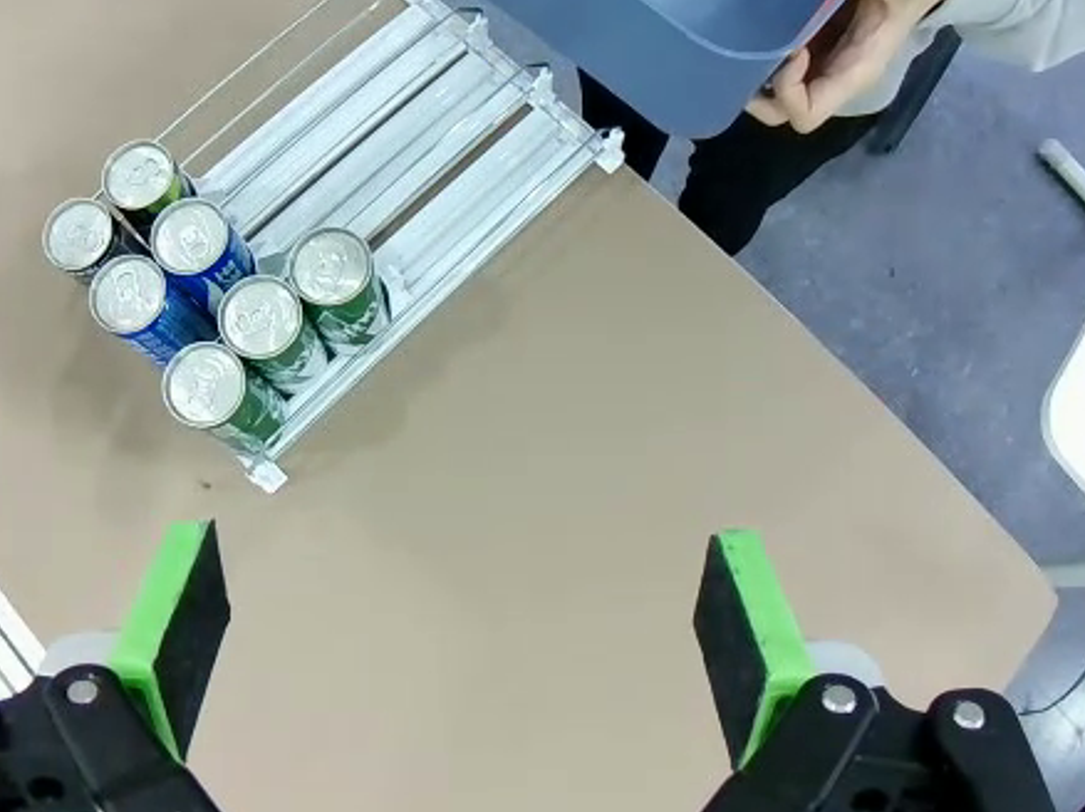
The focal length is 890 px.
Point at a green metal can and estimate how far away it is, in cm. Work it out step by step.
Pixel: (263, 325)
Edge pixels: (247, 360), (301, 306)
Size in pixels = √((301 - 247)² + (360 - 306)²) = 76 px
True size ≈ 4.6 cm
Distance = focal length · true size / size in pixels = 890 · 4.6 / 76 = 53.9 cm
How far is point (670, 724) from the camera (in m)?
0.578
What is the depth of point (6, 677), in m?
0.715
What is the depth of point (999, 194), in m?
1.649
